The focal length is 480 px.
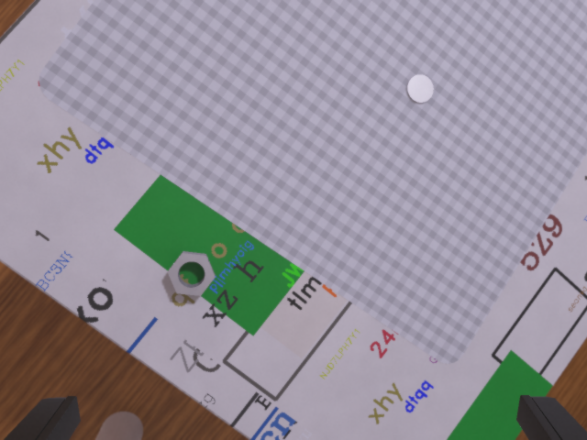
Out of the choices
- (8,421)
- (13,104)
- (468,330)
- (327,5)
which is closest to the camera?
(13,104)

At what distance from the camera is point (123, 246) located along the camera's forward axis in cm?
38.9

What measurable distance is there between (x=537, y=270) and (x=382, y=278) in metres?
0.155

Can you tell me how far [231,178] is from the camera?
0.403m

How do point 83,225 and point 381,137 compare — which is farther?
point 381,137

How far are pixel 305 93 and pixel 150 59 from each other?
128 millimetres

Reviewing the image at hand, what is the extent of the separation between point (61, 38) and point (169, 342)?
25.4 cm

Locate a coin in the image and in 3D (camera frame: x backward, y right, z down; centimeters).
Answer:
[420, 88], at (-42.8, 11.3, -11.7)

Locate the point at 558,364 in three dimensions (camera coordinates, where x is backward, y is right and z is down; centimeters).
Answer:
(-46.1, 25.4, 13.9)

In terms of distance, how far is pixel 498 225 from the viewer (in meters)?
0.447

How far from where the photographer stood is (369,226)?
42.5 centimetres

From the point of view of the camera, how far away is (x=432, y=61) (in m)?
0.432

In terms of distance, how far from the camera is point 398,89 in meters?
0.427

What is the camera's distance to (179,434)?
1107mm

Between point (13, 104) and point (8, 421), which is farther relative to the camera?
point (8, 421)

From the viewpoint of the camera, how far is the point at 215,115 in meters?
0.400

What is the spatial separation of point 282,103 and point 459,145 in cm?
16.6

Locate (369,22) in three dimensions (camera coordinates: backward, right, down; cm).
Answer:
(-42.1, 6.6, -17.2)

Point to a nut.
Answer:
(187, 287)
